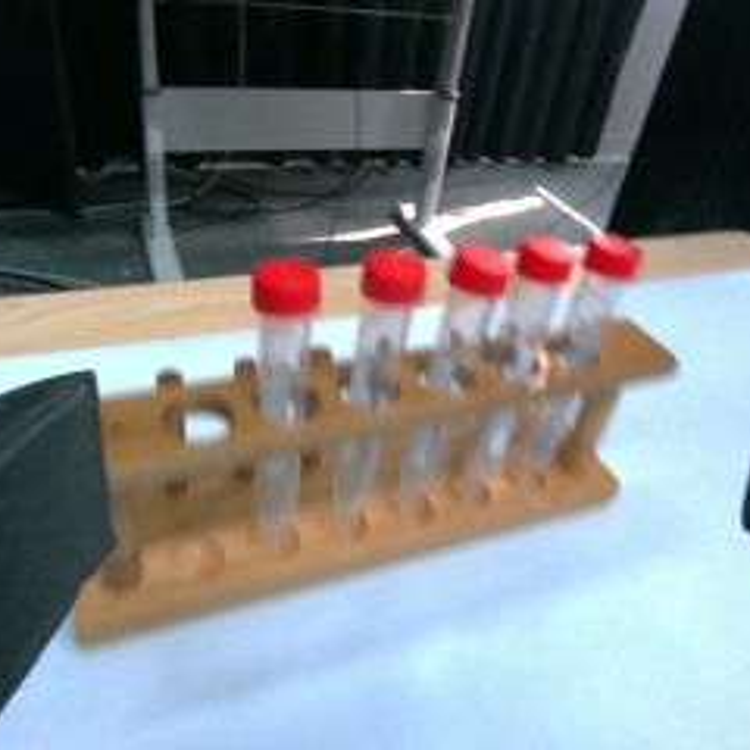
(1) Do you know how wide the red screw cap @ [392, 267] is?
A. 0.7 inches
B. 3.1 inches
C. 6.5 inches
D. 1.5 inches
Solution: A. 0.7 inches
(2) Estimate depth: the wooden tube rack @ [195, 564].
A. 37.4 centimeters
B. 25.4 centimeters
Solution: B. 25.4 centimeters
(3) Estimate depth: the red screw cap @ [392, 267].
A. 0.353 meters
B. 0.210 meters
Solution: B. 0.210 meters
